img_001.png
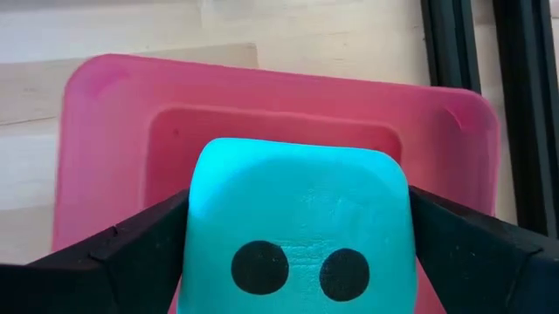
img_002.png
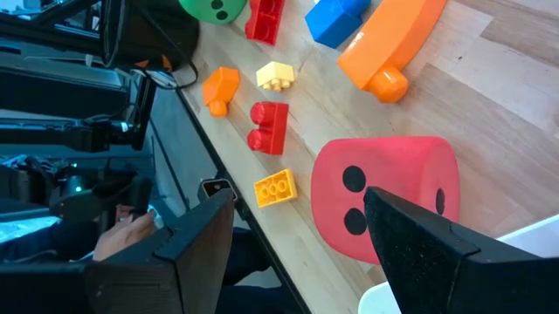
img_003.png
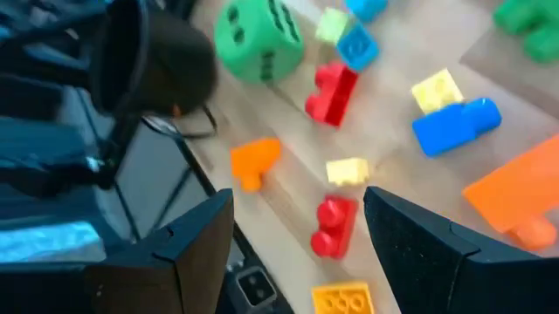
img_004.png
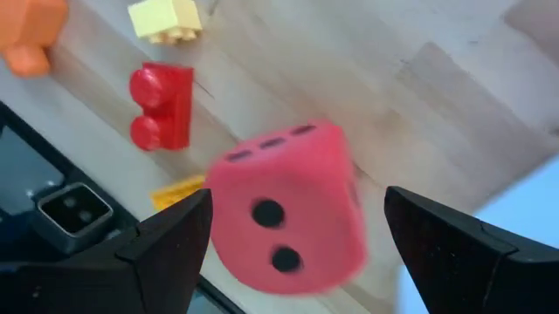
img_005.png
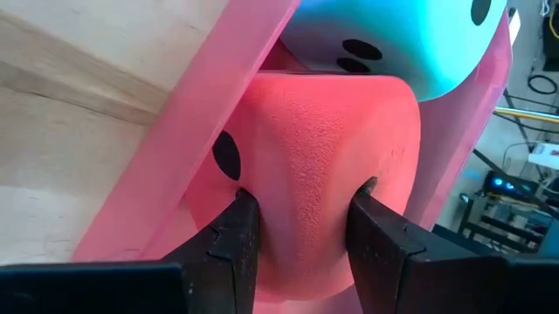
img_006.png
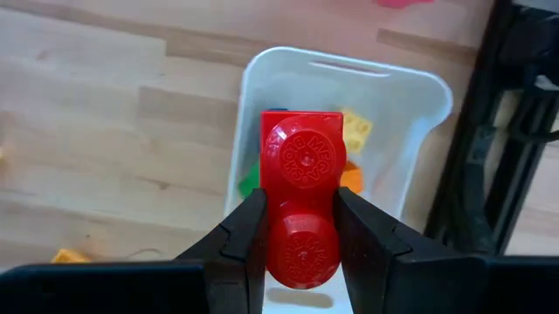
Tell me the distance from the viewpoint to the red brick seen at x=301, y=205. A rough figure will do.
I'd estimate 10 cm.
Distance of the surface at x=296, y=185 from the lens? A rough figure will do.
The surface at x=296, y=185 sits about 10 cm away.
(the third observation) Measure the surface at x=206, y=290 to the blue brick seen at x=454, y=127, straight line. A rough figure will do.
It's about 23 cm.
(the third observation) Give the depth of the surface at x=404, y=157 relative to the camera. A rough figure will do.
The camera is 28 cm from the surface at x=404, y=157.
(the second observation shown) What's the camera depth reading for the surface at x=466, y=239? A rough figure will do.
Depth: 7 cm.
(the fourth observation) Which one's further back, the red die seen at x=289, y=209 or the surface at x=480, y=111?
My answer is the surface at x=480, y=111.
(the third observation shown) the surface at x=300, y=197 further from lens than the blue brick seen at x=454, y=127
Yes
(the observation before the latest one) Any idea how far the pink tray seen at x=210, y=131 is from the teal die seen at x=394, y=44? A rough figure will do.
It's about 7 cm.
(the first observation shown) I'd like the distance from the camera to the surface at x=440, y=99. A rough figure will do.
It's roughly 13 cm from the lens.
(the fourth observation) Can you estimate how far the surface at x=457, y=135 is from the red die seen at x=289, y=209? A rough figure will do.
Approximately 13 cm.
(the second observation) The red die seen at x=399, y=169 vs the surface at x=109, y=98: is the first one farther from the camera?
No
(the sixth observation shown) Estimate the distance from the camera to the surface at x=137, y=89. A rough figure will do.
It's 26 cm away.
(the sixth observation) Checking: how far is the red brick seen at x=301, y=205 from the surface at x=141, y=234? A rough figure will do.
Somewhere around 25 cm.
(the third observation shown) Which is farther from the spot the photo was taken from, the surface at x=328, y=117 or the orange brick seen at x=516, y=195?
The surface at x=328, y=117, I'd say.
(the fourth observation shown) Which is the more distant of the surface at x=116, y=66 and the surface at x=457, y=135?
Probably the surface at x=116, y=66.
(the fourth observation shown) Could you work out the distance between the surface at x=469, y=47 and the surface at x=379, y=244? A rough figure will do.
15 cm
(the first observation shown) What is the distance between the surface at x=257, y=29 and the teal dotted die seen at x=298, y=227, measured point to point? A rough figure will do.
Somewhere around 15 cm.
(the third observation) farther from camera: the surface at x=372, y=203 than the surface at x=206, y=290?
Yes
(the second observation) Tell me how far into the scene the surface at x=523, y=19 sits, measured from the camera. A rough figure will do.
The depth is 18 cm.
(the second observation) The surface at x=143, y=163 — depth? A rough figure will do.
Somewhere near 324 cm.
